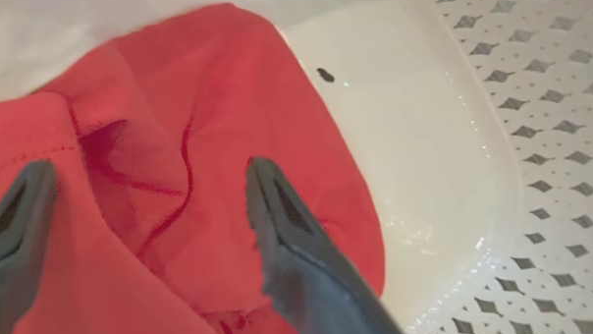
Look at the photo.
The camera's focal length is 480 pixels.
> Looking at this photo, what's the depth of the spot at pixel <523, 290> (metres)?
Depth: 0.214 m.
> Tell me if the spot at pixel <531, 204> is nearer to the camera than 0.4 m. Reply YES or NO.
YES
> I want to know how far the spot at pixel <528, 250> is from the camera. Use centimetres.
The camera is 21.8 cm from the spot at pixel <528, 250>.
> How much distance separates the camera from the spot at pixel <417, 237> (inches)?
9.3 in or so.
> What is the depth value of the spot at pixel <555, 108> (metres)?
Close to 0.188 m.
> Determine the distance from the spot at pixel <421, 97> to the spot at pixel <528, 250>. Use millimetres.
About 71 mm.
